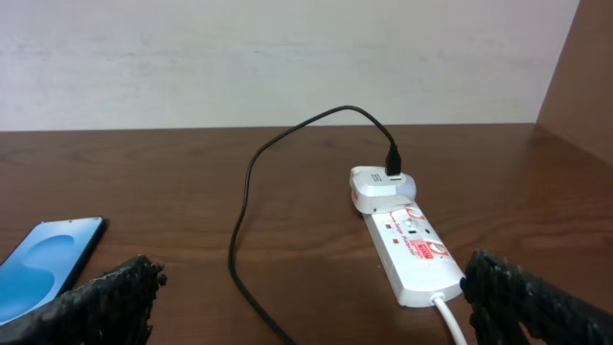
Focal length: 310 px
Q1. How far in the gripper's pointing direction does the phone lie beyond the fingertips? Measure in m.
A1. 0.155 meters

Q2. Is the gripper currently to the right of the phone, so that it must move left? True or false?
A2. true

